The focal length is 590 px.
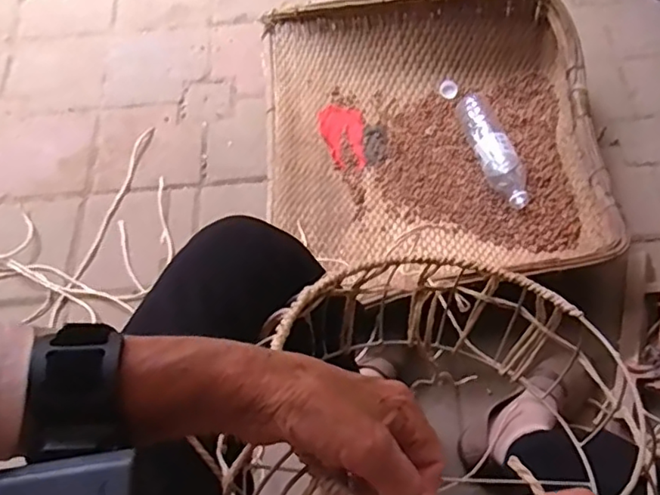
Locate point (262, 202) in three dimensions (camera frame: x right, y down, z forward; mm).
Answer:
(-110, -74, 1058)

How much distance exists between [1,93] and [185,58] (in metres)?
0.371

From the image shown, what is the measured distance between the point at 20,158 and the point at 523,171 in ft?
3.065

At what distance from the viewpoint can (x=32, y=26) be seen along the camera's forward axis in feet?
4.563

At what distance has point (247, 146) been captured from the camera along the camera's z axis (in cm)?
113.2

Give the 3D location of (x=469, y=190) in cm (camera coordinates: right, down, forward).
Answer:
(25.0, -9.6, 101.6)

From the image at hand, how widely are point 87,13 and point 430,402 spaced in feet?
3.743

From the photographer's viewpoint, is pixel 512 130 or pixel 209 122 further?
pixel 209 122

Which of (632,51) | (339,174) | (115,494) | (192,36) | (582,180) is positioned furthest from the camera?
(192,36)

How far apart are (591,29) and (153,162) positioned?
36.58 inches

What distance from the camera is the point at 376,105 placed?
1.146 metres

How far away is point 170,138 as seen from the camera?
1.184 metres

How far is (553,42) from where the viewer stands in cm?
108.8

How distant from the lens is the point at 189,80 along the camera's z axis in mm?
1265

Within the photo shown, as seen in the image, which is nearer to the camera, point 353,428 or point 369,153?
point 353,428

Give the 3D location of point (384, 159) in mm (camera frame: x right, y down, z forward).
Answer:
(106, -154, 1078)

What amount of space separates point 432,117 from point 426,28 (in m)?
0.164

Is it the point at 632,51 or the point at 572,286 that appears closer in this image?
the point at 572,286

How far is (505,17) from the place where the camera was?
109.9cm

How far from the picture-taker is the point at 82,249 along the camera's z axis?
106.0 centimetres

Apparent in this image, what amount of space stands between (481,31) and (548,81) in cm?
15.6

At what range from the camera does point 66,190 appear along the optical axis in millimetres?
1143

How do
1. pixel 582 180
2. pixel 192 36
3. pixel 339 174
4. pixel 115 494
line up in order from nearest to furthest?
1. pixel 115 494
2. pixel 582 180
3. pixel 339 174
4. pixel 192 36
